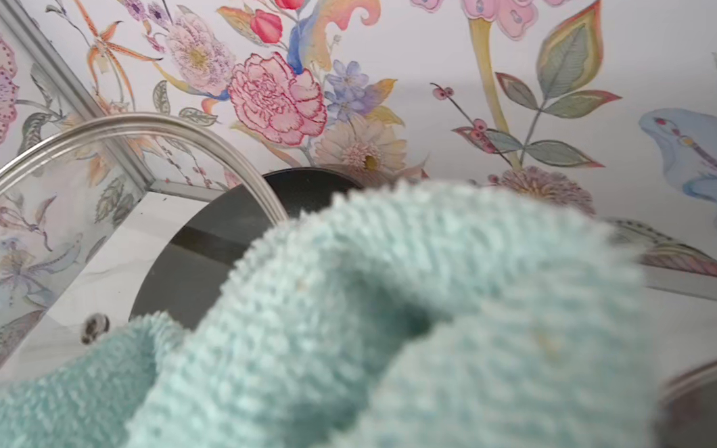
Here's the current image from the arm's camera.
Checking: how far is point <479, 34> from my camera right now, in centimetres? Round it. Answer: Approximately 38 centimetres.
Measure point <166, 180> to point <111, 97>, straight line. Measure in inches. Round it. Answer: Just about 7 inches.
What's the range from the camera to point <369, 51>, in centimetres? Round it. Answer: Somewhere near 44 centimetres.
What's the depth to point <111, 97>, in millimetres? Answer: Roughly 696 millimetres from the viewpoint.
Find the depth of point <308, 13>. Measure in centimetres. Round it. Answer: I'd say 43 centimetres.
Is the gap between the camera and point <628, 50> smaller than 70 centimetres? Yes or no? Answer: Yes.
